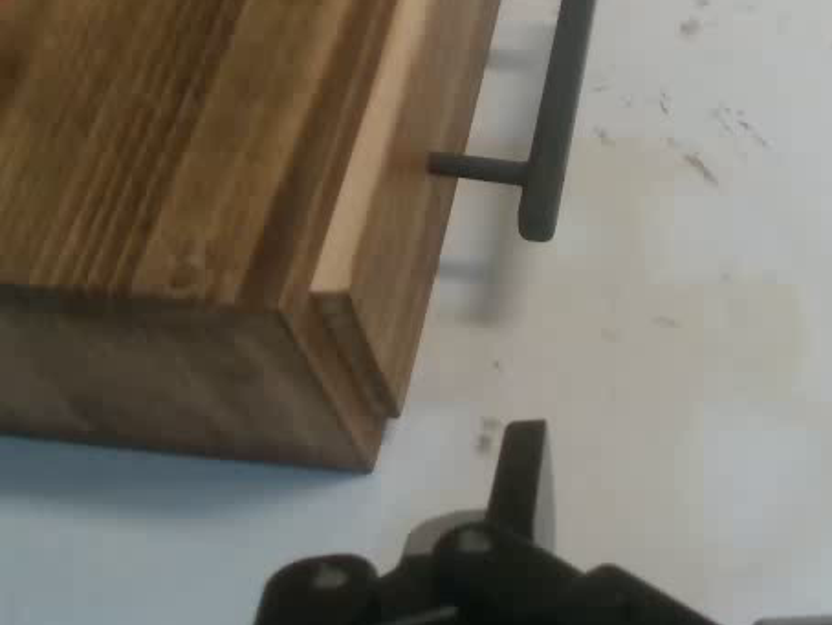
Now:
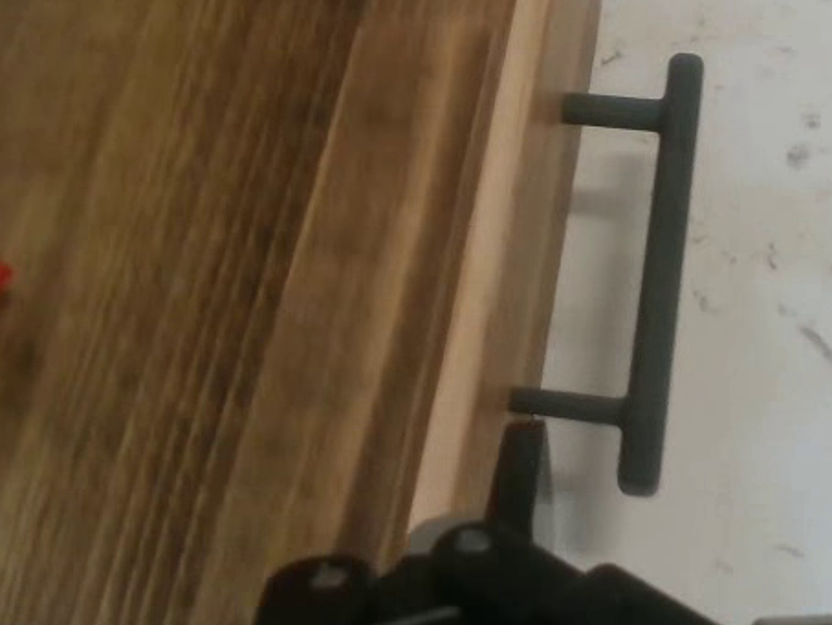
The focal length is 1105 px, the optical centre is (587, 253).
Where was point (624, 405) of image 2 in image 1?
[526, 168]
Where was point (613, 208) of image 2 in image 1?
[524, 64]
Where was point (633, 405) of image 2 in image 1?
[534, 166]
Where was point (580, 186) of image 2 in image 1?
[497, 45]
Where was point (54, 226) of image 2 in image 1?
out of view
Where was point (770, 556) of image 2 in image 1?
[652, 324]
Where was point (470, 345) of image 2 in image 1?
[395, 74]
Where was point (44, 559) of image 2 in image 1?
[23, 202]
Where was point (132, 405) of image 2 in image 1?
[104, 98]
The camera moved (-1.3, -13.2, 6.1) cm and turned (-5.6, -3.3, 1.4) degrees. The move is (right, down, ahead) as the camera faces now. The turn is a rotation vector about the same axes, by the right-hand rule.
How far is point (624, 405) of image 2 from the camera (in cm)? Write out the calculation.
Match in image 1: (526, 168)
Lens distortion: small
With the camera's turn undone = (526, 168) rotated by (5.6, 3.3, -1.4) degrees = (586, 59)
Shift in y = 59 - 405 = -346 px
Pixels from centre = 59 - 253 = -194 px
Depth = (focal length · move down - pixels from centre · move ahead) / shift = (1105 · (-13.2) - (-194) · 6.1) / (-346) = (-14586 - (-1183.4)) / (-346) = -13402.6 / (-346) = 38.7 cm
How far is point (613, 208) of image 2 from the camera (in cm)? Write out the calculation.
Match in image 1: (524, 64)
Lens distortion: small
With the camera's turn undone = (524, 64) rotated by (5.6, 3.3, -1.4) degrees = (581, -48)
Shift in y = -48 - 208 = -256 px
Pixels from centre = -48 - 253 = -301 px
Depth = (focal length · move down - pixels from centre · move ahead) / shift = (1105 · (-13.2) - (-301) · 6.1) / (-256) = (-14586 - (-1836.1)) / (-256) = -12749.9 / (-256) = 49.8 cm
